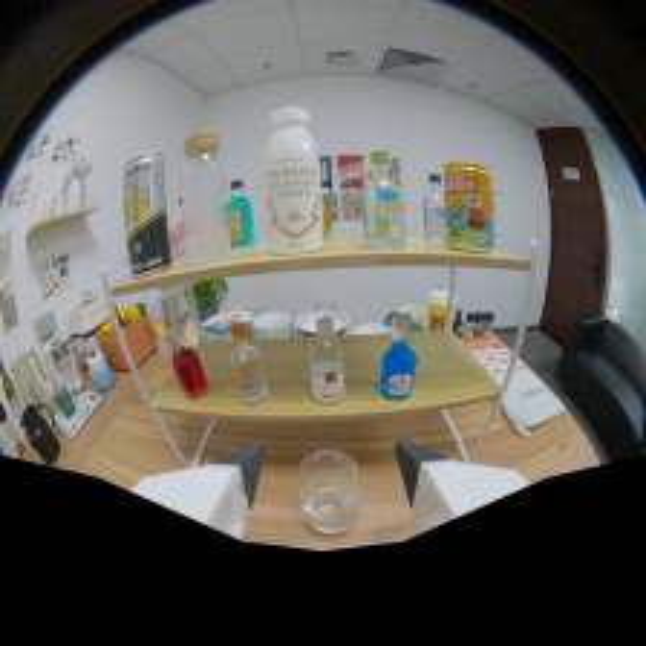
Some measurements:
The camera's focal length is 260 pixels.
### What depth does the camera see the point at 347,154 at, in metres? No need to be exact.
The point at 347,154 sits about 1.65 metres away.

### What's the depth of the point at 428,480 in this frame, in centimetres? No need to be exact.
It's about 8 centimetres away.

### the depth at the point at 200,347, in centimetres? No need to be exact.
The depth is 44 centimetres.

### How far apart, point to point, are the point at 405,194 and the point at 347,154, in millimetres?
~566 millimetres

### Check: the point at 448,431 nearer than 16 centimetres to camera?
no

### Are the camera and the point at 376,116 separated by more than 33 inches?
yes

